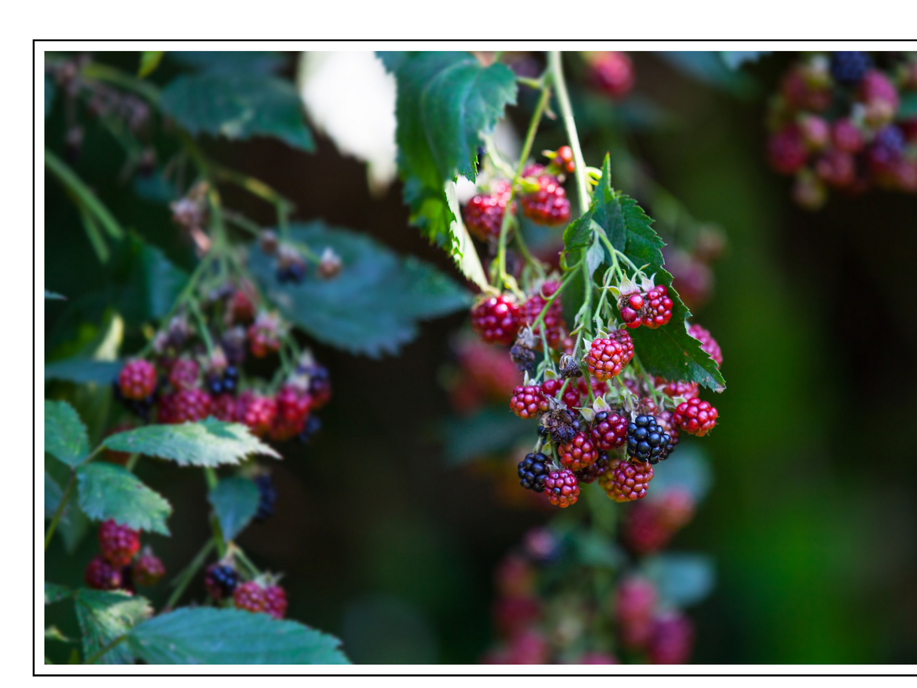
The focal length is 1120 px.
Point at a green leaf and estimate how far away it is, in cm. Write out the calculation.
Location: (648, 257)
Opposite edges: (601, 169), (713, 390)
Size in pixels = √((713 - 601)² + (390 - 169)²) = 248 px
Actual size ≈ 7.1 cm
Distance = focal length · actual size / size in pixels = 1120 · 7.1 / 248 = 32.1 cm
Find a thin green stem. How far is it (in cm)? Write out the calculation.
Location: (518, 176)
Opposite edges: (497, 284), (546, 78)
Size in pixels = √((546 - 497)² + (284 - 78)²) = 212 px
Actual size ≈ 6.6 cm
Distance = focal length · actual size / size in pixels = 1120 · 6.6 / 212 = 34.9 cm
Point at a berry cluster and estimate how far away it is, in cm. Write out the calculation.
Location: (226, 370)
Opposite edges: (128, 360), (328, 382)
Size in pixels = √((328 - 128)² + (382 - 360)²) = 201 px
Actual size ≈ 7.3 cm
Distance = focal length · actual size / size in pixels = 1120 · 7.3 / 201 = 40.7 cm
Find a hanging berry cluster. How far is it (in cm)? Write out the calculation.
Location: (584, 368)
Opposite edges: (525, 172), (639, 497)
Size in pixels = √((639 - 525)² + (497 - 172)²) = 344 px
Actual size ≈ 10.0 cm
Distance = focal length · actual size / size in pixels = 1120 · 10.0 / 344 = 32.6 cm
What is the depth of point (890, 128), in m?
0.524
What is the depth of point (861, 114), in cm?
51.2
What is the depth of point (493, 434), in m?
0.550
